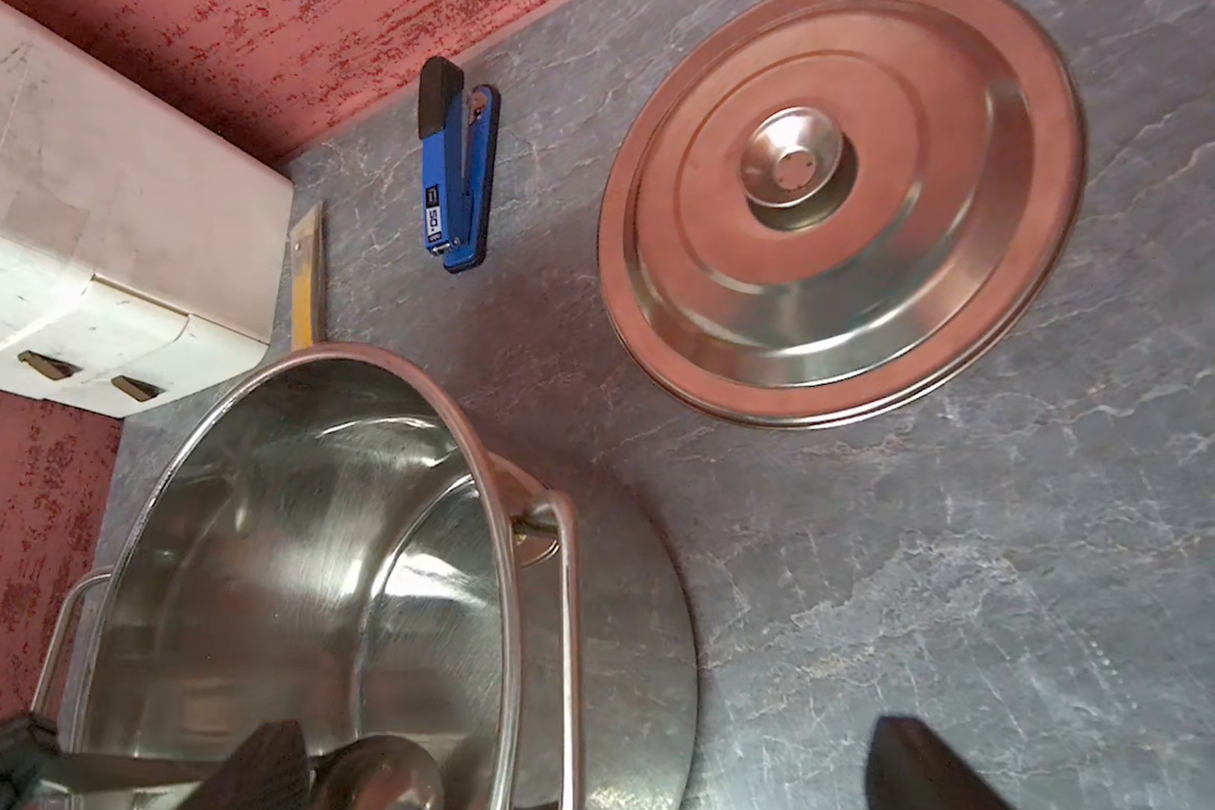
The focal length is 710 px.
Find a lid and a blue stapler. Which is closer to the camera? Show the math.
Lid: at (846, 179), depth ≈ 37.4 cm
Blue stapler: at (458, 117), depth ≈ 54.5 cm
Comparison: 37.4 < 54.5
Closer: lid
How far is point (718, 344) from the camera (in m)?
0.398
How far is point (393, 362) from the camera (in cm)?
29.6
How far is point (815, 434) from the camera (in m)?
0.363
